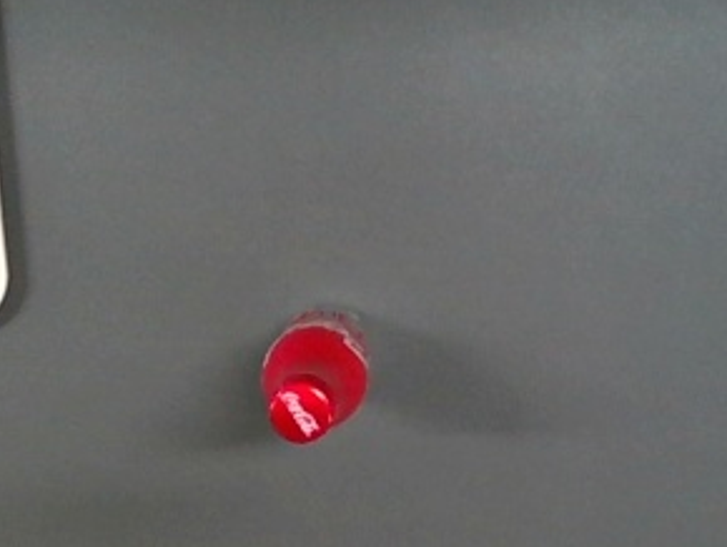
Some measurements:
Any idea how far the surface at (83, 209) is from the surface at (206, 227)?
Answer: 2.9 inches
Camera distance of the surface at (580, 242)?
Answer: 23.0 inches
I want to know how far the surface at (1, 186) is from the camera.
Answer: 23.0 inches
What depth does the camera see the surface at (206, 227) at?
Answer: 23.0 inches
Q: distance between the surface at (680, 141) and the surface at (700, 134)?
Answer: 0.5 inches
